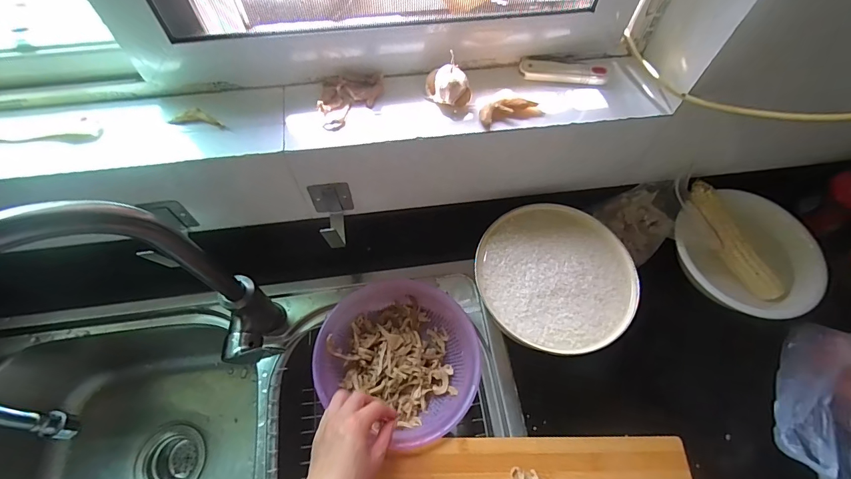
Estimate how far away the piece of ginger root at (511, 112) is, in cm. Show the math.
Edge pixels: (479, 120), (538, 103)
Real size ≈ 6.8 cm
Size in pixels = √((538 - 479)² + (120 - 103)²) = 61 px
Focal length ≈ 410 px
Distance from the camera = focal length × real size / size in pixels = 410 × 6.8 / 61 = 45.7 cm
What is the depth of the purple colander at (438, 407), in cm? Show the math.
Edge pixels: (397, 279), (397, 451)
Real size ≈ 23.2 cm
Size in pixels = 451 - 279 = 172 px
Distance from the camera = focal length × real size / size in pixels = 410 × 23.2 / 172 = 55.3 cm
